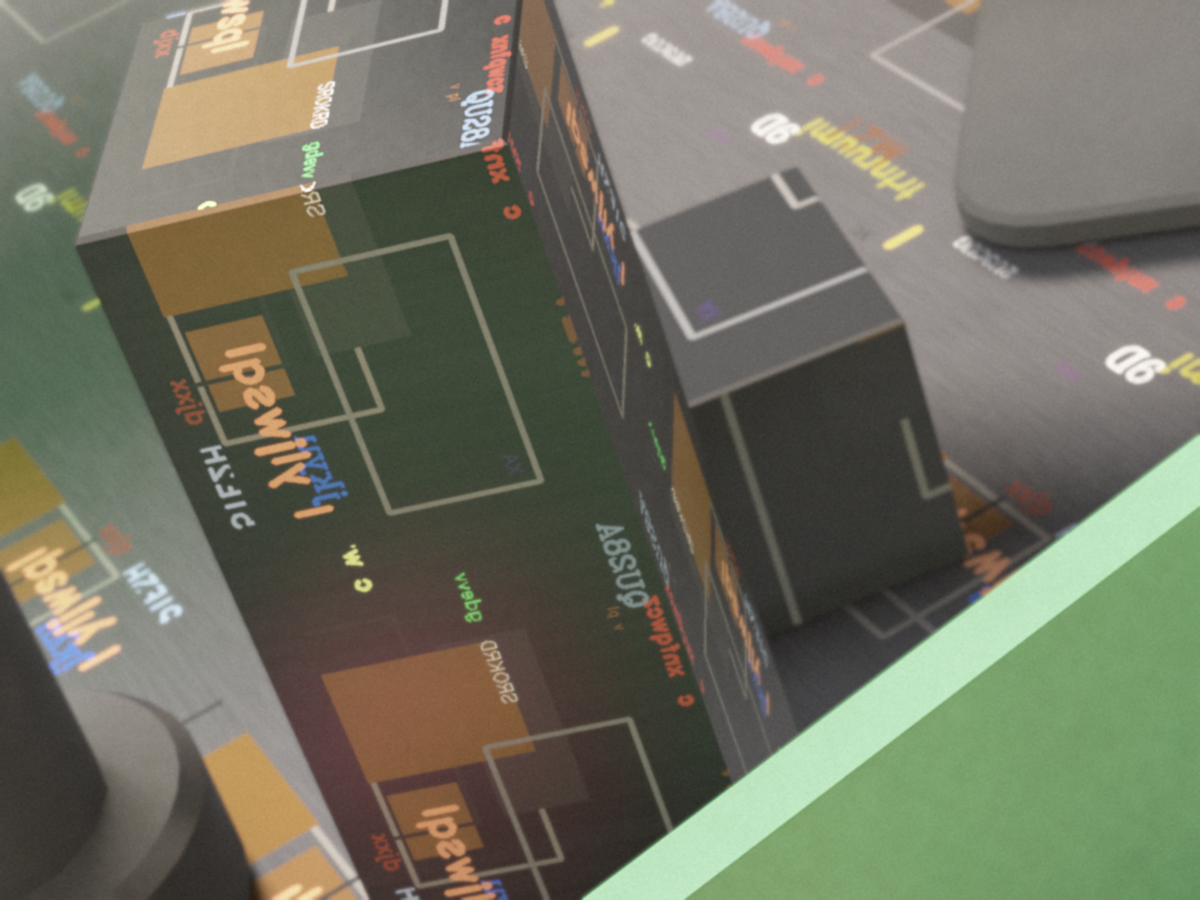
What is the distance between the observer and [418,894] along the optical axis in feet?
1.847

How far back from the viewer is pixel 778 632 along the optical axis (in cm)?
69.4

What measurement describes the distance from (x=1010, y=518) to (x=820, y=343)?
70 millimetres

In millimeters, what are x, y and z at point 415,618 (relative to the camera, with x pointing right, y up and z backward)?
(-30, -27, -527)

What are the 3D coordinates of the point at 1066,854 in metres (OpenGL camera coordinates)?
(0.072, -0.063, -0.505)

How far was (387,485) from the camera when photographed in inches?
20.12

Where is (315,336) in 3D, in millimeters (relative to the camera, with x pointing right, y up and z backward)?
(-43, 17, -495)

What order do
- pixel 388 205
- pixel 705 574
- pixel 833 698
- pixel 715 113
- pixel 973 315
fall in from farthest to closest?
pixel 715 113 → pixel 973 315 → pixel 833 698 → pixel 705 574 → pixel 388 205

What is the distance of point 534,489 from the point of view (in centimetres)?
51.1

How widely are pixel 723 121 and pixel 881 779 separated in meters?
0.420

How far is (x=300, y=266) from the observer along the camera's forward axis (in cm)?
48.7

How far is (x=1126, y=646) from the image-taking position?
497 mm

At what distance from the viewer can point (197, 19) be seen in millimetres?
535

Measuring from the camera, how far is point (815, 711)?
67.0 cm

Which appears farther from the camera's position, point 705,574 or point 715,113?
point 715,113

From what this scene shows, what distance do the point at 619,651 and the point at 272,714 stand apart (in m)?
0.208

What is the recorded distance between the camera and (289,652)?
532 millimetres

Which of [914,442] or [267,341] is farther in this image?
[914,442]

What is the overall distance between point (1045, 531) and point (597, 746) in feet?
0.603

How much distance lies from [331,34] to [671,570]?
0.335 feet

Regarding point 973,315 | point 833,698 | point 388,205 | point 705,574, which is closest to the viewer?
point 388,205

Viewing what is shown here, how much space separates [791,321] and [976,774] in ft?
0.655
